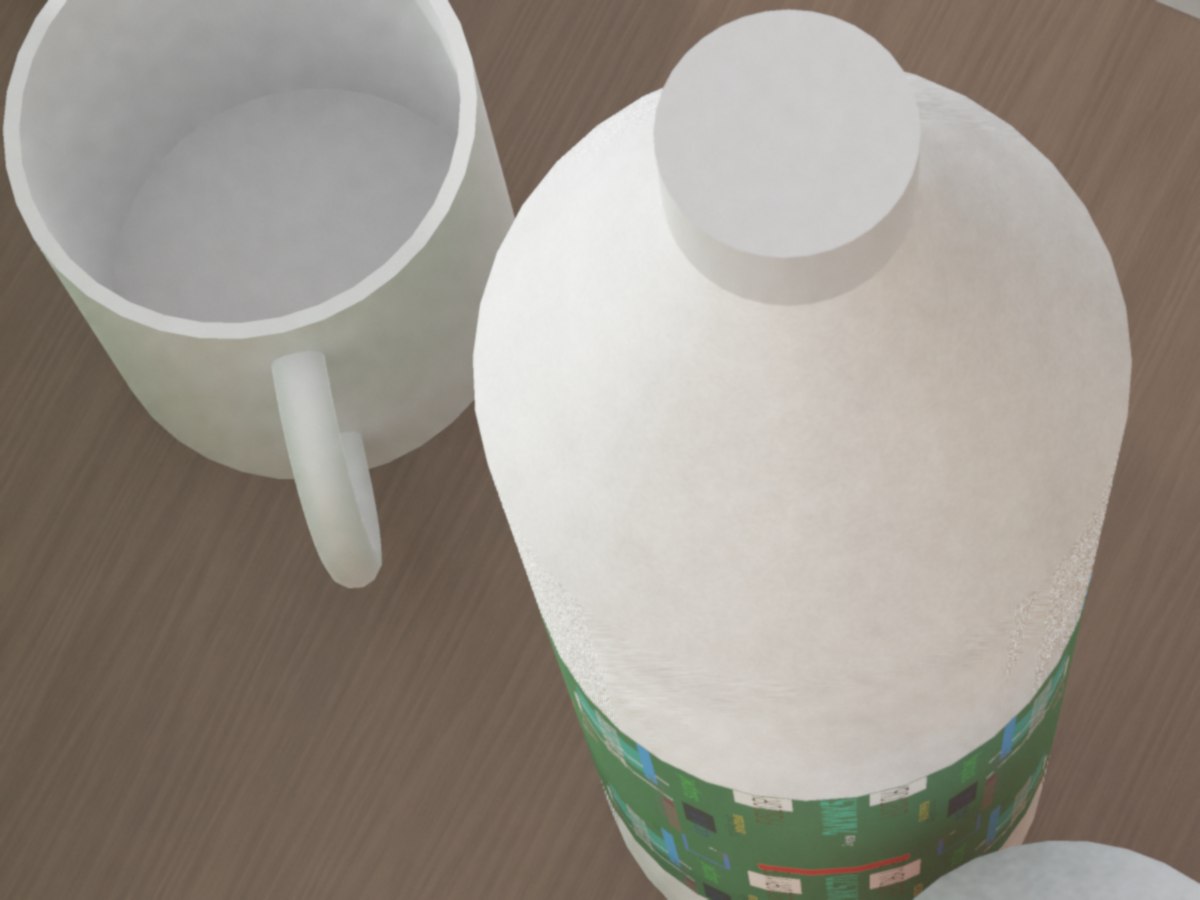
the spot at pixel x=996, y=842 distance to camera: 0.623m
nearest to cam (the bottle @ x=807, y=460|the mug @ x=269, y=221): the bottle
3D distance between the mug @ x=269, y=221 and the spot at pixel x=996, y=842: 0.208m
